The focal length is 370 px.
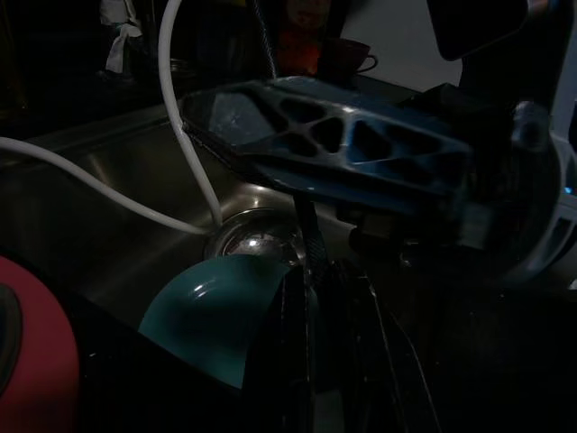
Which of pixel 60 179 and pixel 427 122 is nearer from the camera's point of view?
pixel 427 122

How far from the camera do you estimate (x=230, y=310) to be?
440mm

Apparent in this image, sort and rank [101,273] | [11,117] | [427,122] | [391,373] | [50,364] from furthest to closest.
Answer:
[101,273] > [11,117] > [50,364] > [427,122] > [391,373]

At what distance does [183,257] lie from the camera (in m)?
0.503

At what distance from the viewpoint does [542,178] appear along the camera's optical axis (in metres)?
0.098

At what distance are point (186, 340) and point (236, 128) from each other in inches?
14.48

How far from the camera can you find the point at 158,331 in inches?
15.55

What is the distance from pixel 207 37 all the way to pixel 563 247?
23.99 inches

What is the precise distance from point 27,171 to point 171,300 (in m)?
0.195

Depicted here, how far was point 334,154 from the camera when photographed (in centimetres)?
8.3

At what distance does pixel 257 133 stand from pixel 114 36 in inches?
17.13

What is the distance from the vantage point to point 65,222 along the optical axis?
36.5cm

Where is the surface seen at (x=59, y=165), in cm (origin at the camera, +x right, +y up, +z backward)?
(-22.0, 4.3, -34.0)

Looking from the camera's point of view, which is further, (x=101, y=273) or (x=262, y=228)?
(x=262, y=228)

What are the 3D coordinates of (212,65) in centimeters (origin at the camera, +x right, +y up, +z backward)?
(-13.7, 24.7, -61.7)

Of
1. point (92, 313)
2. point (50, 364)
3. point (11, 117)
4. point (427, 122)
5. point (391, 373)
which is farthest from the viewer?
point (11, 117)

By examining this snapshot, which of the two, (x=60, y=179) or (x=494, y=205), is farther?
(x=60, y=179)

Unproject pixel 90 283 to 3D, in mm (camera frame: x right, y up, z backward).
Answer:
(-232, -82, -415)

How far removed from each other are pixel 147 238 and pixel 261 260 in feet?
0.505

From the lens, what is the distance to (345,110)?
8.2 cm

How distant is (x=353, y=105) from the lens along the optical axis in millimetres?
83

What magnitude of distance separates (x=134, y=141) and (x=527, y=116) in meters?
0.426

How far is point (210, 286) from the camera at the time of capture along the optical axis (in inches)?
17.96
